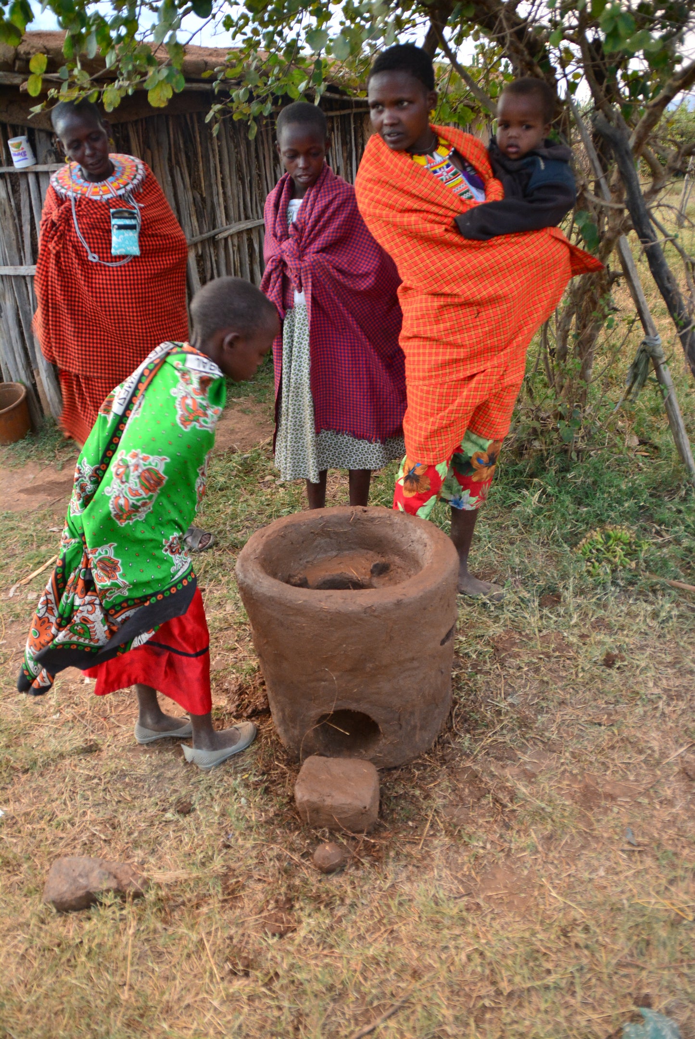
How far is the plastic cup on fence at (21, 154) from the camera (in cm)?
468.4
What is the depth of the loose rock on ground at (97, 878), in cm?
197.3
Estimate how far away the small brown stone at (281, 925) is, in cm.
190.9
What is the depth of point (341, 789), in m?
2.125
